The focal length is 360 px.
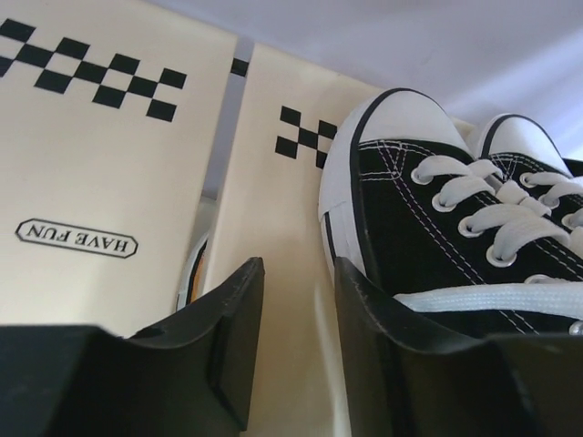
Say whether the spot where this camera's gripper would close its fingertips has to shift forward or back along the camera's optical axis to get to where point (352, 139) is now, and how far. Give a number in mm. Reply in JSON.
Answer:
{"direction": "forward", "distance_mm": 29}

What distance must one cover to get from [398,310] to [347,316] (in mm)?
23

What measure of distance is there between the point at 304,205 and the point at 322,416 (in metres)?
0.093

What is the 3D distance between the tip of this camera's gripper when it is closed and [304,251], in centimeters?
1.7

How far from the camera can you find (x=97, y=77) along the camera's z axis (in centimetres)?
17.1

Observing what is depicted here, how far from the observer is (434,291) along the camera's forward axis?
119 mm

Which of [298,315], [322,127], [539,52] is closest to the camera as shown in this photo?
[298,315]

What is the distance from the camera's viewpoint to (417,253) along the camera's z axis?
5.41 inches

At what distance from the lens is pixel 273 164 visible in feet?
0.604

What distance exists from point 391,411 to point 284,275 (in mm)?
95

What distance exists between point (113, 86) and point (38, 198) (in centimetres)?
6.8

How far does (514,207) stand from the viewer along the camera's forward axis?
12.7 cm

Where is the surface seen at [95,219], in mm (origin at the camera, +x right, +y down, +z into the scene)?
(-78, 0, 138)

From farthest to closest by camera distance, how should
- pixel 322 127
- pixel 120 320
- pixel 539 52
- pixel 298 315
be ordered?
1. pixel 539 52
2. pixel 322 127
3. pixel 298 315
4. pixel 120 320

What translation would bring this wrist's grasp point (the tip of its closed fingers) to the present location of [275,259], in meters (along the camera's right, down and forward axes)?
(-0.010, -0.001, 0.009)

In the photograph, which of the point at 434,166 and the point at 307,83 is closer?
the point at 434,166

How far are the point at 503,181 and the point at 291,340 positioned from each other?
10.8 centimetres

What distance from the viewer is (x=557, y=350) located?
3.2 centimetres

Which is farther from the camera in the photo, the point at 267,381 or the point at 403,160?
the point at 403,160

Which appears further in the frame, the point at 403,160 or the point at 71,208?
the point at 403,160

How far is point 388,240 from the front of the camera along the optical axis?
0.474 feet

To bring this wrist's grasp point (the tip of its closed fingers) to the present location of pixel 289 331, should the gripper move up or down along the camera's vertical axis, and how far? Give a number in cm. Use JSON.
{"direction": "down", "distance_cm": 2.7}

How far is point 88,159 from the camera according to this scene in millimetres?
149

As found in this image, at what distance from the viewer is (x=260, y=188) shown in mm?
174

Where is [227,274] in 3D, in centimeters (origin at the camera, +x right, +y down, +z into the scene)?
(-2.8, 2.3, 14.6)

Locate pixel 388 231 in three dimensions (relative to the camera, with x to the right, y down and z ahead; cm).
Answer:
(3.8, 0.5, 14.7)

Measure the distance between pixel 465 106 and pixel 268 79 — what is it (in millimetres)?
160
